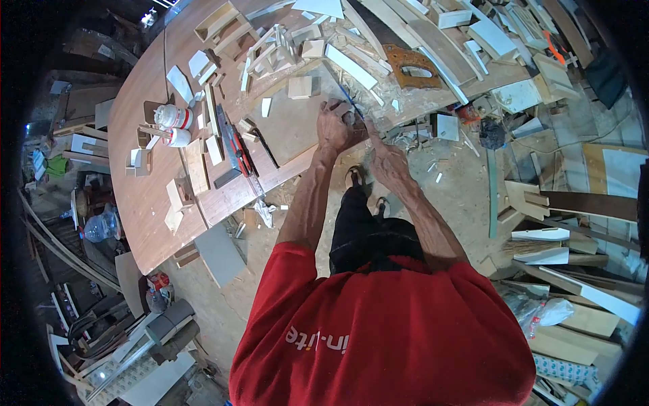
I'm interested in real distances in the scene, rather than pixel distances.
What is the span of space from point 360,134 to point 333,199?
821 millimetres

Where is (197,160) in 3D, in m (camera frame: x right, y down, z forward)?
(-0.456, -0.163, 0.559)

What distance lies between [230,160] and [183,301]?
7.126 feet

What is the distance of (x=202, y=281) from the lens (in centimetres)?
166.9

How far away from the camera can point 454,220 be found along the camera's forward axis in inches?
47.44

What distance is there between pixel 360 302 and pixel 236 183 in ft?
1.595

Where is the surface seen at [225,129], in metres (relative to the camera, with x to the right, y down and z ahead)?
(-0.336, -0.246, 0.533)

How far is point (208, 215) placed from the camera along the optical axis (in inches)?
23.46

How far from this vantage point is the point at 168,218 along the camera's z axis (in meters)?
0.624

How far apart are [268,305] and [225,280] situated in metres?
1.755

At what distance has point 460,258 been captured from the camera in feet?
1.067

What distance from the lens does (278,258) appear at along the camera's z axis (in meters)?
0.321

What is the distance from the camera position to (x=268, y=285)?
0.902 ft

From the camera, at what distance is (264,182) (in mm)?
548

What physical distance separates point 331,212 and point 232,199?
767mm

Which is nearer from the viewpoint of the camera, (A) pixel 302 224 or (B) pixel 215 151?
(A) pixel 302 224

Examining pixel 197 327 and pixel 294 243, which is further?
pixel 197 327

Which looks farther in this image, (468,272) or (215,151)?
(215,151)

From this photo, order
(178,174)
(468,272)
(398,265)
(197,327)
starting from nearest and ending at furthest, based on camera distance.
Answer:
1. (468,272)
2. (398,265)
3. (178,174)
4. (197,327)

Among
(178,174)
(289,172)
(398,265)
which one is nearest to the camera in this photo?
(398,265)

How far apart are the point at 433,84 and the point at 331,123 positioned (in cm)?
27.3

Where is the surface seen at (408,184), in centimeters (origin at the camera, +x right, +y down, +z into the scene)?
(13.9, -4.9, 38.4)

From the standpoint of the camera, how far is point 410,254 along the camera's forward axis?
417 millimetres
